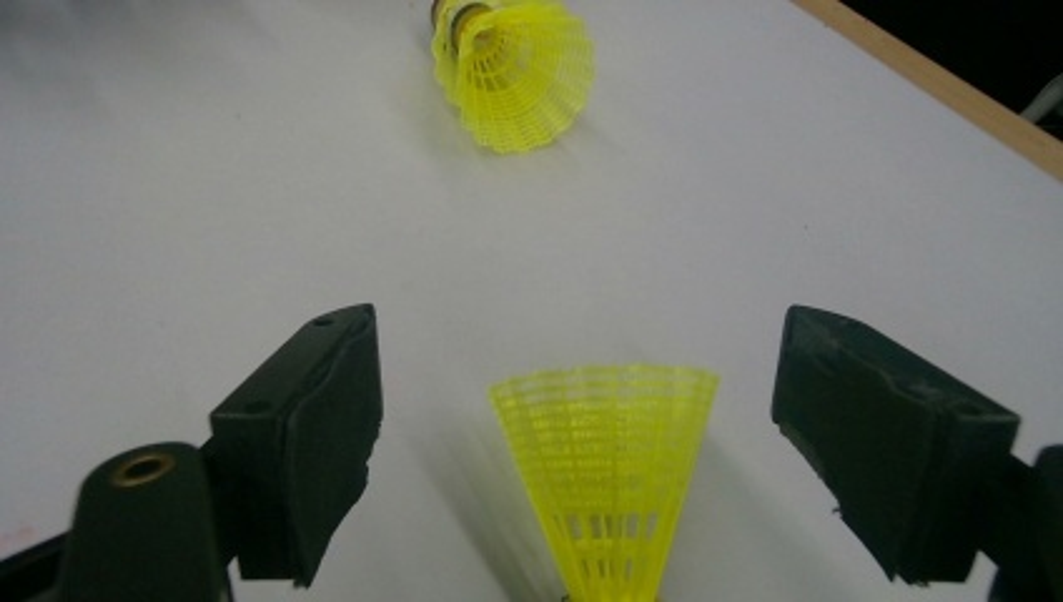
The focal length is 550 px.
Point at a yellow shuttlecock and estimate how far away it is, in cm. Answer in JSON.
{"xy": [510, 43], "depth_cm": 26.5}
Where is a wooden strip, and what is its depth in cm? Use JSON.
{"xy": [896, 51], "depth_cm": 41.5}
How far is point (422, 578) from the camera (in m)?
0.153
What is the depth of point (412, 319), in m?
0.198
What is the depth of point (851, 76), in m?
0.347
